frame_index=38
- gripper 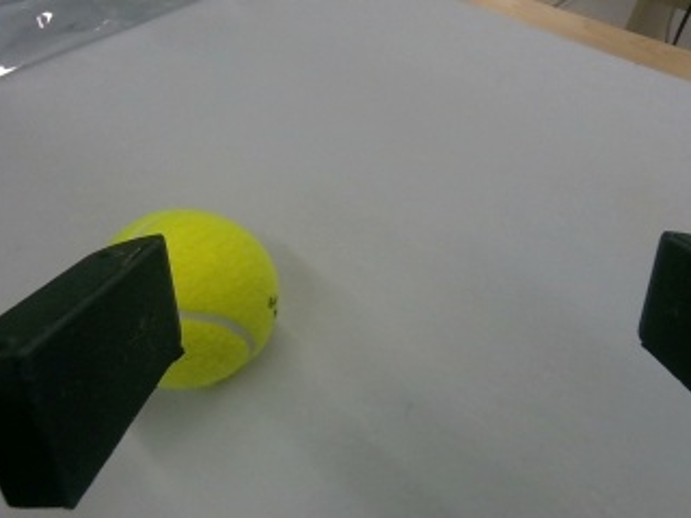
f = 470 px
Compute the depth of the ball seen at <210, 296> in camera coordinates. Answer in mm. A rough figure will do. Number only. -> 153
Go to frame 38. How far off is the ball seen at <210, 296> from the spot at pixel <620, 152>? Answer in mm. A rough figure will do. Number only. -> 264
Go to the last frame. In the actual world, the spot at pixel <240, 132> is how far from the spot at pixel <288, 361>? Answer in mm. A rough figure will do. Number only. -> 164
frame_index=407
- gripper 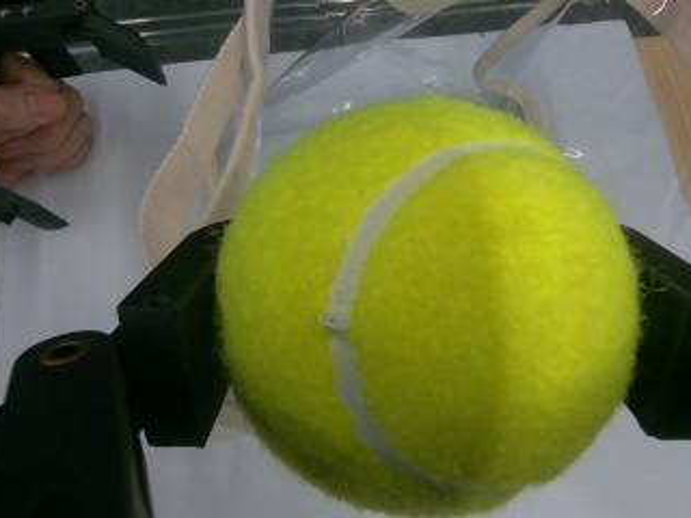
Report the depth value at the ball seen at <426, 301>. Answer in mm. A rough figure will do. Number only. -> 60
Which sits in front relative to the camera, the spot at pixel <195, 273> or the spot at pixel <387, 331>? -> spot at pixel <387, 331>
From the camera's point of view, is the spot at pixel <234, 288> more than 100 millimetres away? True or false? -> False.
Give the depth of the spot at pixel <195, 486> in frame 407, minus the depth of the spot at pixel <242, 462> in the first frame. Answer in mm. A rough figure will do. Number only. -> 123
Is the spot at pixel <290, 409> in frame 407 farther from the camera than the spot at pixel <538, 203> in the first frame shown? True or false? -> False.
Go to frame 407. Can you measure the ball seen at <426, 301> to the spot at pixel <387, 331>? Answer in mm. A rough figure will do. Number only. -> 6
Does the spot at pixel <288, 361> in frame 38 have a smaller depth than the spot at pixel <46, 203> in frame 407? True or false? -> True.
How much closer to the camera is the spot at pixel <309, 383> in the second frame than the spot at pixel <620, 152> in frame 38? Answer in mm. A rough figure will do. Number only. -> 219
